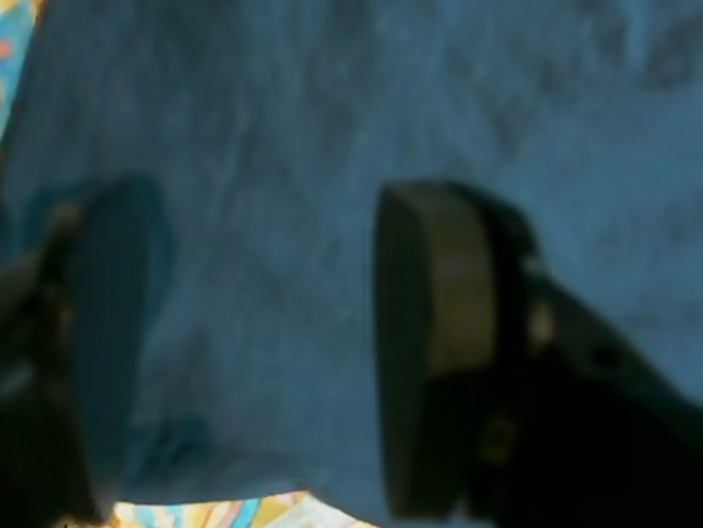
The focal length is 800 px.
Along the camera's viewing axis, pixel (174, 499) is 20.1 centimeters out.
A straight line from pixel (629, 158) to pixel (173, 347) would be 14.0 centimeters long.
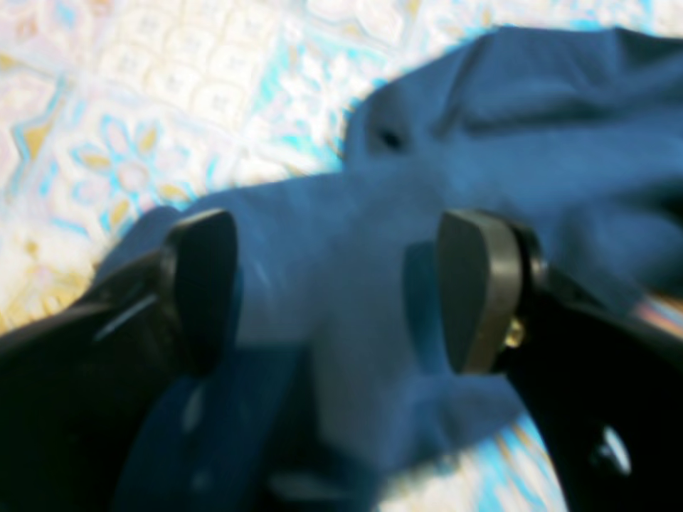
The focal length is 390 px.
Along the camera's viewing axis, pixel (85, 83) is 22.9 centimeters out.
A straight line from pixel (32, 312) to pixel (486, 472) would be 24.9 centimeters long.
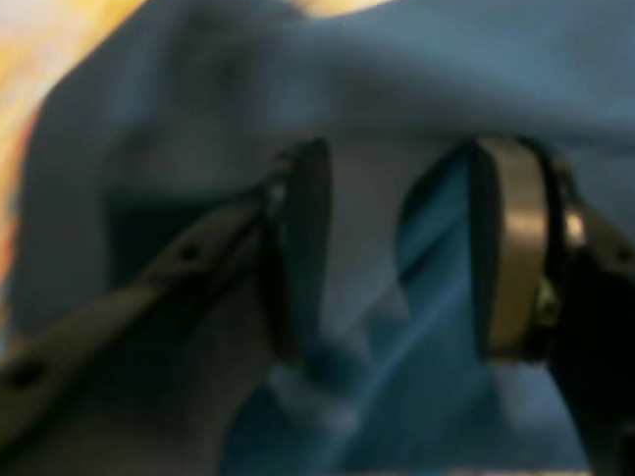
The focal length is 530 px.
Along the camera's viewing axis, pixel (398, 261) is 13.8 centimeters out.
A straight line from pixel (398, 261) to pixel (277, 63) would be 6.0 centimeters long.
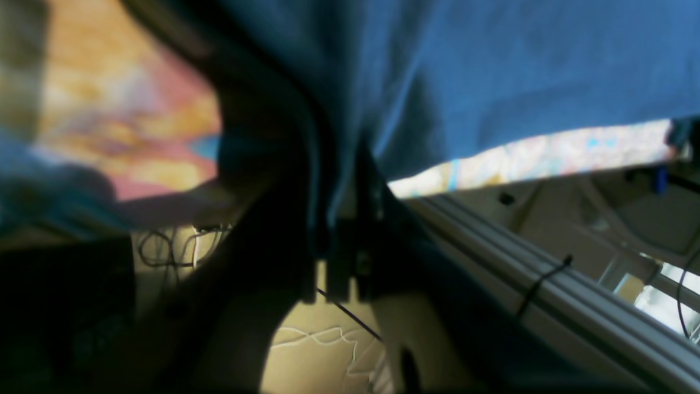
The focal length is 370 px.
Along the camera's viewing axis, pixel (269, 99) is 9.1 centimeters out.
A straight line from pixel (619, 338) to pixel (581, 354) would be 2.7 centimeters long.
